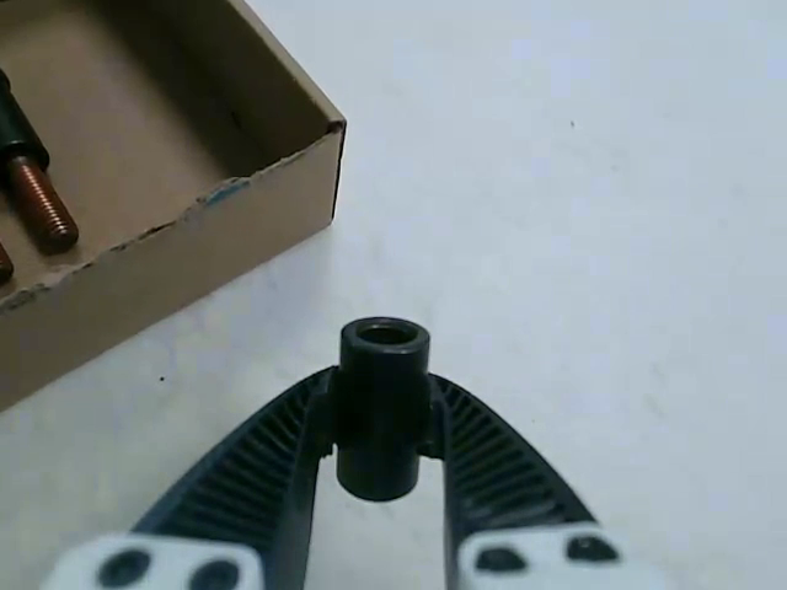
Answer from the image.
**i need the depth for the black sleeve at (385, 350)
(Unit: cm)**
11.7 centimeters, roughly.

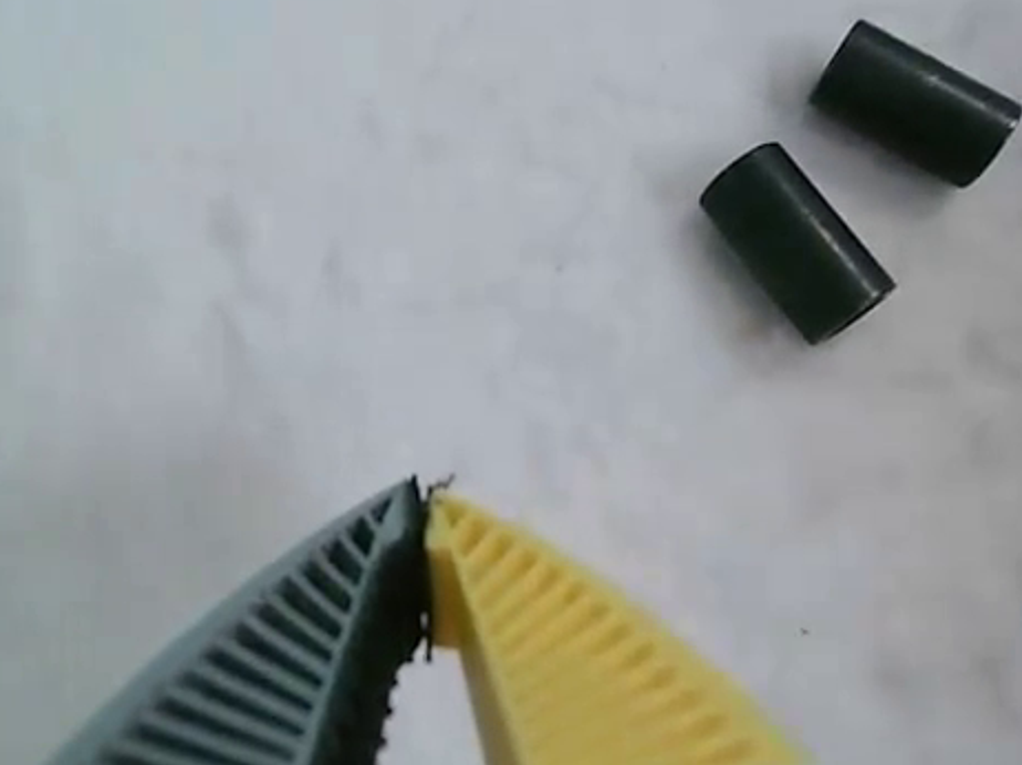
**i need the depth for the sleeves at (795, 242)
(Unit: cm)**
18.1 centimeters, roughly.

